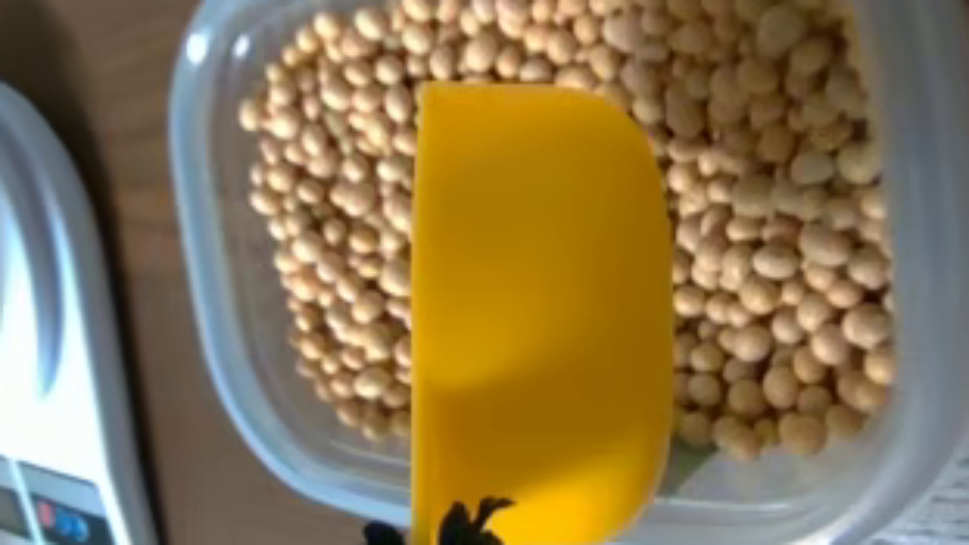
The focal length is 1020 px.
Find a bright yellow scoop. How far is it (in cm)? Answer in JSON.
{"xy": [540, 216], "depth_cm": 11.4}
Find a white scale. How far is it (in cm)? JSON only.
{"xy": [35, 425], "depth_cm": 40.8}
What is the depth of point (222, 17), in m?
0.21
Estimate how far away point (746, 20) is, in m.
0.16
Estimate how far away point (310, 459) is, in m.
0.22
